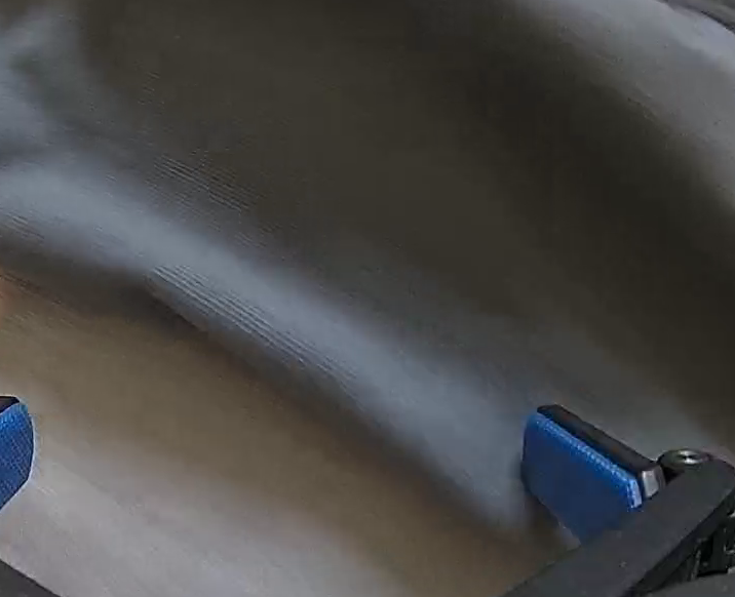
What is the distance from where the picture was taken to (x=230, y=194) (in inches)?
7.97

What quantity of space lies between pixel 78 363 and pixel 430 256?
0.100 m

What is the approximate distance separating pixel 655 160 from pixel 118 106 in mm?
150

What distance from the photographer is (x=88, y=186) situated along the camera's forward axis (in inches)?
8.30

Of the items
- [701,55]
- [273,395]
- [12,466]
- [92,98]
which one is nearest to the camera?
[12,466]

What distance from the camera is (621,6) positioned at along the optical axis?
167mm

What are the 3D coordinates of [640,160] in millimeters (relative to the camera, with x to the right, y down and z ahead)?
(64, -31, 168)

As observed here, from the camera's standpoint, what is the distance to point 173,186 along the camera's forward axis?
0.206 meters

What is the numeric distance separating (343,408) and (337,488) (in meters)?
0.020

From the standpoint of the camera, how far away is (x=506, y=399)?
18.0 cm

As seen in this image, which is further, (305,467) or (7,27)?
(7,27)

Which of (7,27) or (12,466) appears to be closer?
(12,466)

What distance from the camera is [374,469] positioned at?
0.182 metres

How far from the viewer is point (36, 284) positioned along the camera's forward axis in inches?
8.16

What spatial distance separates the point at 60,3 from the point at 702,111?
0.634 feet

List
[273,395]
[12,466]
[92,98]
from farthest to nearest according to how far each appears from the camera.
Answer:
[92,98], [273,395], [12,466]

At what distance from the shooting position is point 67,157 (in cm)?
21.4

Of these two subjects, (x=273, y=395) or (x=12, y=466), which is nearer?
(x=12, y=466)

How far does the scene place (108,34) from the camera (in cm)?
21.6

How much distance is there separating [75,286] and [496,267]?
113 mm

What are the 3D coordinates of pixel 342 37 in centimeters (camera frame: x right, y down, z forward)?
(-0.6, -7.0, 19.8)

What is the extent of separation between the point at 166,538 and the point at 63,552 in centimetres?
3.2

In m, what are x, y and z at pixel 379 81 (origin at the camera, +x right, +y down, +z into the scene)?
(0.004, -0.057, 0.196)
